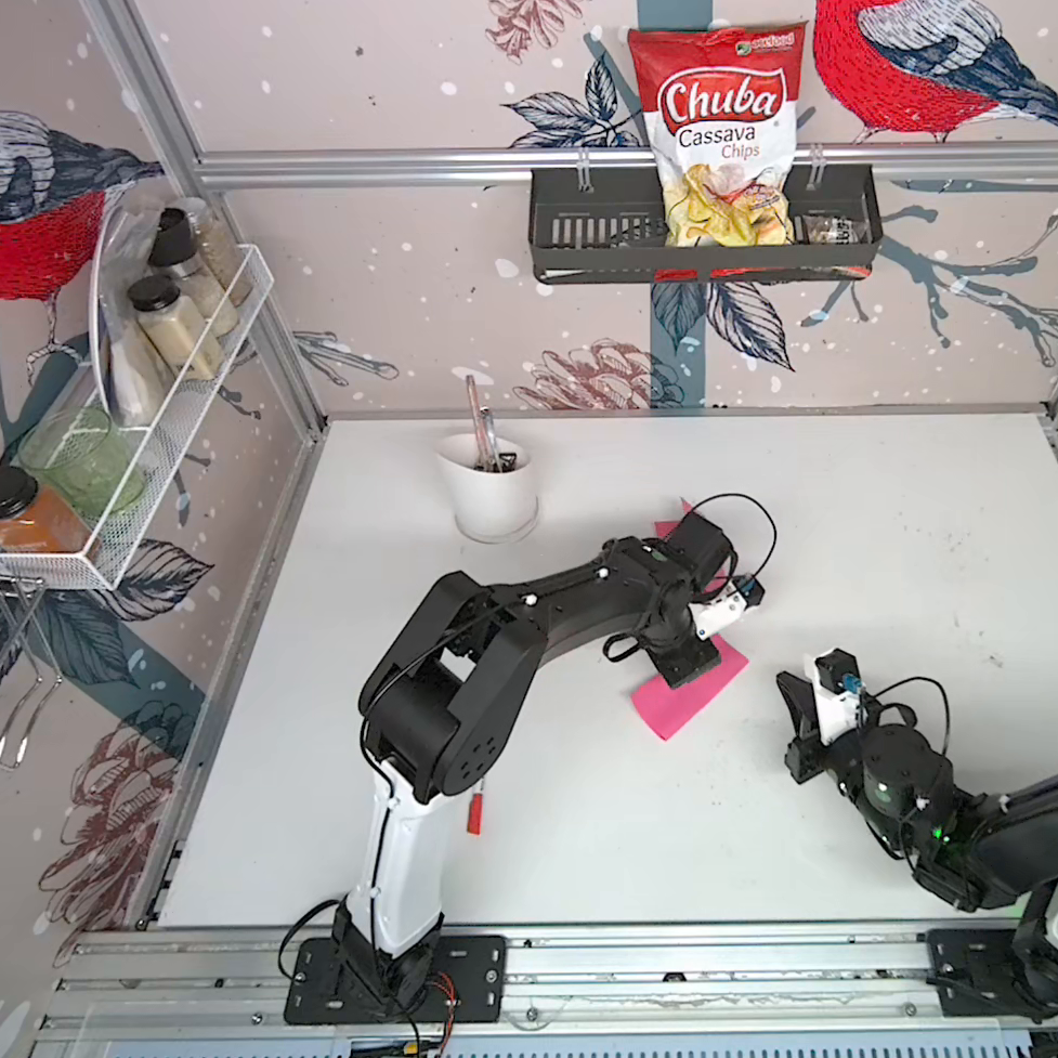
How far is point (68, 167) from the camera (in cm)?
78.4
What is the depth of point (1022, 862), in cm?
60.0
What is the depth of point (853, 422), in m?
1.228
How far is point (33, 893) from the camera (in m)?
0.735
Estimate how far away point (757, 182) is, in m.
0.873
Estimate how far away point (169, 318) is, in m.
0.769
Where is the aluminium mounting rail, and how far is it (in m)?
(108, 988), 0.758 m
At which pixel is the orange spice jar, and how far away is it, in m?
(16, 514), 0.604 m
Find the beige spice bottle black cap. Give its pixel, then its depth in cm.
(158, 302), 76.1 cm
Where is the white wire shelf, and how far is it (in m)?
(171, 290), 0.774 m
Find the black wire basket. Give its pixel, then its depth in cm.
(582, 219), 96.4 cm
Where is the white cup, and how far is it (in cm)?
(491, 505), 101.5 cm
